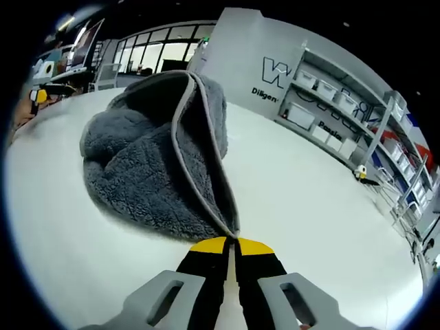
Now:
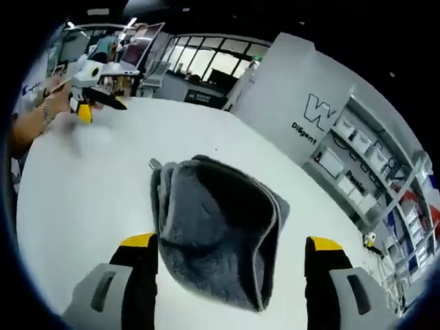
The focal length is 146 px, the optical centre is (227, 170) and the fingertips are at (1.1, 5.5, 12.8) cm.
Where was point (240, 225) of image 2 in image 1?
[166, 121]
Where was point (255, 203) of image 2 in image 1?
[176, 90]
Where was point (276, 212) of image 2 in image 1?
[195, 80]
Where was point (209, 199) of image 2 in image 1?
[136, 114]
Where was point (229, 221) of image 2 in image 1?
[155, 124]
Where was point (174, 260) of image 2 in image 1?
[89, 171]
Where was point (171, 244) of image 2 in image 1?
[90, 158]
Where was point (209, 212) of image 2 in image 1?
[133, 121]
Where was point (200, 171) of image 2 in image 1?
[129, 98]
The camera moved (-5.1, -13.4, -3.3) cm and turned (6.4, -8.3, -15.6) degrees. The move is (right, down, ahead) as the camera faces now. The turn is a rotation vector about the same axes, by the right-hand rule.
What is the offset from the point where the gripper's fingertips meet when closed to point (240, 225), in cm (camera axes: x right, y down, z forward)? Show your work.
Match in image 1: (166, 121)
Lens distortion: too large to triangulate
Depth by eye ≈ 19.9 cm
Right of the camera ≈ 1.8 cm
Down from the camera ≈ 7.8 cm
Offset = (right, down, depth) - fingertips = (1.8, 7.8, 19.9) - (1.1, 5.5, 12.8) = (0.7, 2.3, 7.1) cm
Between the fingers? no
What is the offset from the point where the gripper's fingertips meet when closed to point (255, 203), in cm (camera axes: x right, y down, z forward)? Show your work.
Match in image 1: (176, 90)
Lens distortion: too large to triangulate
Depth by eye ≈ 19.4 cm
Right of the camera = (x - centre x) · depth / focal length = (255 - 227) · 19.4 / 146 = 3.7 cm
Down from the camera = (y - centre y) · depth / focal length = (203 - 170) · 19.4 / 146 = 4.4 cm
Offset = (right, down, depth) - fingertips = (3.7, 4.4, 19.4) - (1.1, 5.5, 12.8) = (2.6, -1.1, 6.6) cm
Between the fingers? no
